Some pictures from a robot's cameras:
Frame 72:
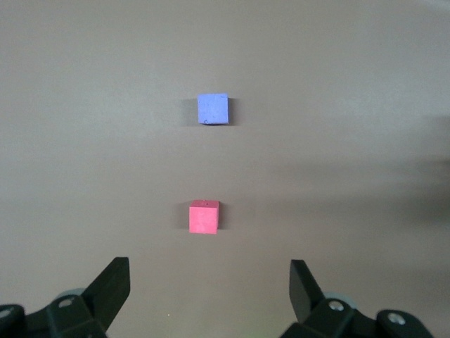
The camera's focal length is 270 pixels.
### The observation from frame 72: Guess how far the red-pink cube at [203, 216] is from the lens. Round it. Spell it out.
fifty-nine centimetres

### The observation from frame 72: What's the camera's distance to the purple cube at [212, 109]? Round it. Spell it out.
fifty-six centimetres

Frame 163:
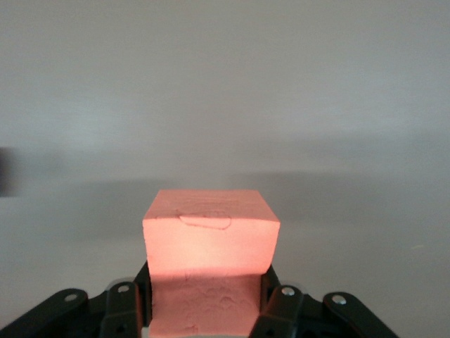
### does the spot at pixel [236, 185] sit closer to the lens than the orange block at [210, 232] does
no

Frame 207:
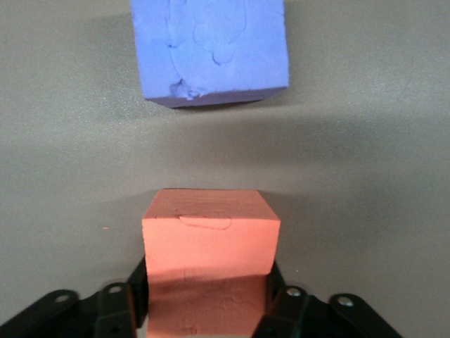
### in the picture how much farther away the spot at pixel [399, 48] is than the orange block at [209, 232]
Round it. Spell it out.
four centimetres

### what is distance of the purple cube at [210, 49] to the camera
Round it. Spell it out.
eleven centimetres

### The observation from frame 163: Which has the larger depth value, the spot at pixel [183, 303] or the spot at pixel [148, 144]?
the spot at pixel [148, 144]

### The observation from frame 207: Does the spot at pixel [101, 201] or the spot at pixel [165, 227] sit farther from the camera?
the spot at pixel [101, 201]

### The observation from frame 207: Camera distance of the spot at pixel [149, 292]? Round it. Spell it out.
thirteen centimetres

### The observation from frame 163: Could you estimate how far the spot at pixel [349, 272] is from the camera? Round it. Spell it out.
thirty-six centimetres

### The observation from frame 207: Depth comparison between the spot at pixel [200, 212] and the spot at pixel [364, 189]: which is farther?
the spot at pixel [364, 189]

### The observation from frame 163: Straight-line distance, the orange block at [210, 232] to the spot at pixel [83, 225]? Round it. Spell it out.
twenty-seven centimetres

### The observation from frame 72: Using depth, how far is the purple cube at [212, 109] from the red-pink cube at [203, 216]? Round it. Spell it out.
twenty-three centimetres

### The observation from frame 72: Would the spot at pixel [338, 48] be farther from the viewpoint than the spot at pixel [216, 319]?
no

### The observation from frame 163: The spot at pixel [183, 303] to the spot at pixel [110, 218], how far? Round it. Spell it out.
twenty-four centimetres

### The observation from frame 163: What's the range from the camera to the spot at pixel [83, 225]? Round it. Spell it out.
thirty-four centimetres

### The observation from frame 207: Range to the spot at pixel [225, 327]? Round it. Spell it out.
fourteen centimetres

